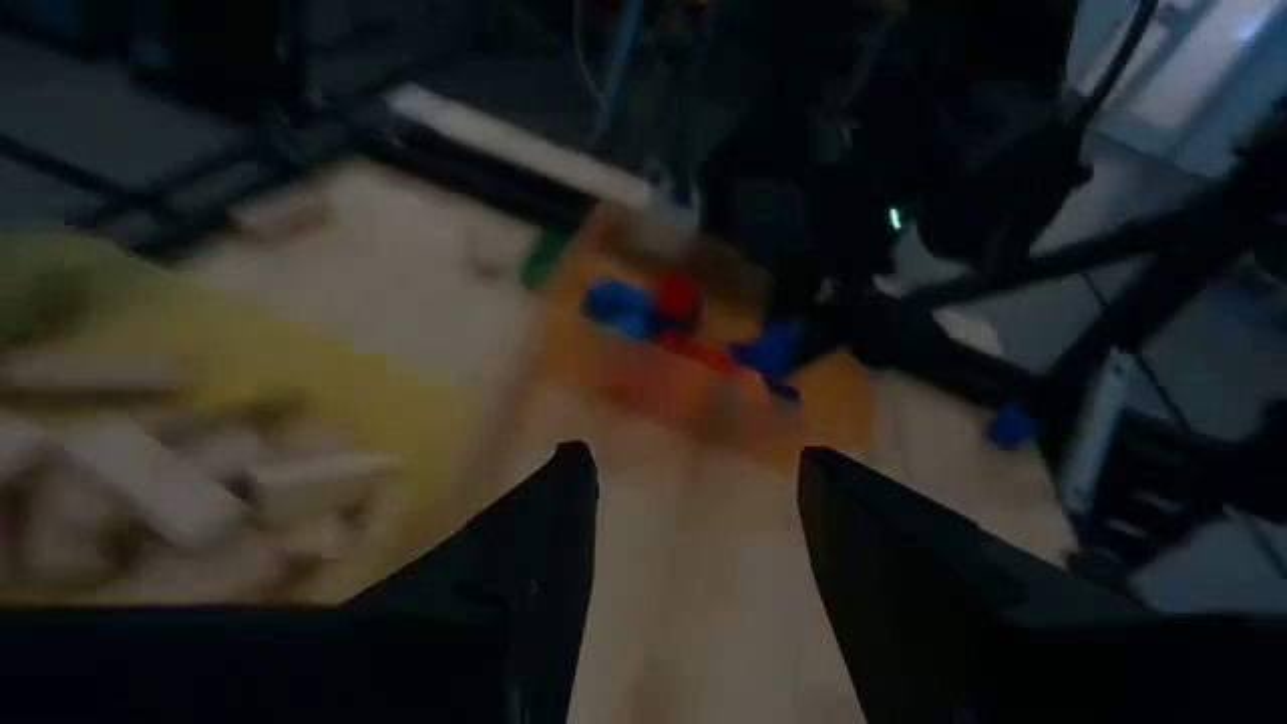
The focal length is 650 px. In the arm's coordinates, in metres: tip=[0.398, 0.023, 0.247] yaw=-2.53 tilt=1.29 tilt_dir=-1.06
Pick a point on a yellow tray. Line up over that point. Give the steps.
Yellow tray: pixel (153, 312)
Going straight down, the gripper lands: below the image
Error right in the image ≈ -0.242 m
Error up in the image ≈ 0.236 m
Image right, in the arm's axes = (cos(yaw), sin(yaw)) = (cos(-2.53), sin(-2.53)) = (-0.819, -0.574)
Image up, in the arm's axes = (-sin(yaw), cos(yaw)) = (0.574, -0.819)
Move = error right × image right + error up × image up = -0.242 × (-0.819, -0.574) + 0.236 × (0.574, -0.819) = (0.334, -0.054) m
Target = tip + move = (0.398, 0.023) + (0.334, -0.054) = (0.732, -0.031) m
Length of the move = √(0.334² + (-0.054)²) = 0.338 m
Lined up already (within 0.02 m)? 0.338 ≥ 0.02, so no
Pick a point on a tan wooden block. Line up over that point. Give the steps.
Tan wooden block: pixel (37, 373)
Going straight down, the gripper lands: below the image
Error right in the image ≈ -0.276 m
Error up in the image ≈ 0.192 m
Image right, in the arm's axes = (cos(yaw), sin(yaw)) = (cos(-2.53), sin(-2.53)) = (-0.819, -0.574)
Image up, in the arm's axes = (-sin(yaw), cos(yaw)) = (0.574, -0.819)
Move = error right × image right + error up × image up = -0.276 × (-0.819, -0.574) + 0.192 × (0.574, -0.819) = (0.336, 0.001) m
Target = tip + move = (0.398, 0.023) + (0.336, 0.001) = (0.734, 0.024) m
Length of the move = √(0.336² + 0.001²) = 0.336 m
Lined up already (within 0.02 m)? 0.336 ≥ 0.02, so no
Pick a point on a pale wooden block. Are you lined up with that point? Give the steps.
Pale wooden block: pixel (181, 501)
Going straight down, the gripper lands: below the image
Error right in the image ≈ -0.158 m
Error up in the image ≈ 0.108 m
Image right, in the arm's axes = (cos(yaw), sin(yaw)) = (cos(-2.53), sin(-2.53)) = (-0.819, -0.574)
Image up, in the arm's axes = (-sin(yaw), cos(yaw)) = (0.574, -0.819)
Move = error right × image right + error up × image up = -0.158 × (-0.819, -0.574) + 0.108 × (0.574, -0.819) = (0.191, 0.002) m
Target = tip + move = (0.398, 0.023) + (0.191, 0.002) = (0.589, 0.025) m
Length of the move = √(0.191² + 0.002²) = 0.191 m
Lined up (within 0.02 m)? 0.191 ≥ 0.02, so no
